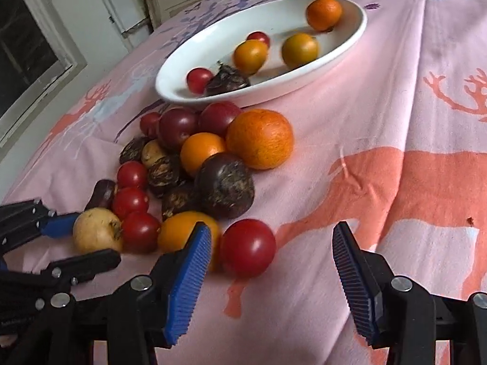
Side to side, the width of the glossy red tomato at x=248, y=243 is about 0.029 meters.
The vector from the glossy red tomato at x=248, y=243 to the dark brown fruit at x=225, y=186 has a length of 0.040 meters.
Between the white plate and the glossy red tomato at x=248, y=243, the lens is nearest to the glossy red tomato.
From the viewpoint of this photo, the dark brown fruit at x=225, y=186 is 0.166 meters away.
